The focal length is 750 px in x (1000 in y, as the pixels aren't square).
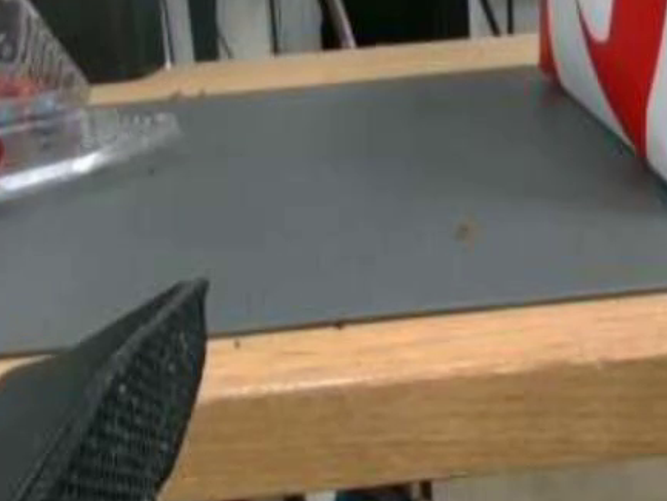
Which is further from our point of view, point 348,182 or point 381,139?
point 381,139

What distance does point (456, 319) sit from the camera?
197 millimetres

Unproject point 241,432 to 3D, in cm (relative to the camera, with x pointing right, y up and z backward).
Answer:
(-2.1, -3.3, -18.4)

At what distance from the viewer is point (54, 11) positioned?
73.8cm

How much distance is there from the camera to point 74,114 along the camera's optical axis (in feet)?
1.50

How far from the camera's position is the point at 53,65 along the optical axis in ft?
1.61

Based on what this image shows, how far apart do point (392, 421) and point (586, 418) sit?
4.7cm

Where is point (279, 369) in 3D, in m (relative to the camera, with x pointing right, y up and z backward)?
(-0.012, -0.022, -0.188)

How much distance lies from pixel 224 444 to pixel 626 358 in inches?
3.84

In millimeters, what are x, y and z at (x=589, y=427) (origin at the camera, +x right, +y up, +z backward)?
(62, -32, -173)

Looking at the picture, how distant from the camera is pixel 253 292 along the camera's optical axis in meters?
0.23

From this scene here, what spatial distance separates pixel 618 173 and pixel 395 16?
7.972ft

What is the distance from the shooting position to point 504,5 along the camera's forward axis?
2.50 metres

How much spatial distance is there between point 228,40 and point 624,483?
1.22 meters

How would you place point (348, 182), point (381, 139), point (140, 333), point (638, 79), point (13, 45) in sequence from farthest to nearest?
point (13, 45) → point (381, 139) → point (348, 182) → point (638, 79) → point (140, 333)

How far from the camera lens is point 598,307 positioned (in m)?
0.19

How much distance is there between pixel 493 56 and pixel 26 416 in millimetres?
589

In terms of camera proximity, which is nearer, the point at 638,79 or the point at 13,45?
the point at 638,79

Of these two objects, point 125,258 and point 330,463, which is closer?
point 330,463

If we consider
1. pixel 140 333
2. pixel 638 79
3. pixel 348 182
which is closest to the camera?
pixel 140 333

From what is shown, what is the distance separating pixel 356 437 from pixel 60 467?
10.6 centimetres

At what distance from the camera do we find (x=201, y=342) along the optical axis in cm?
12.1

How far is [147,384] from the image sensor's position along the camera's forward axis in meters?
0.10
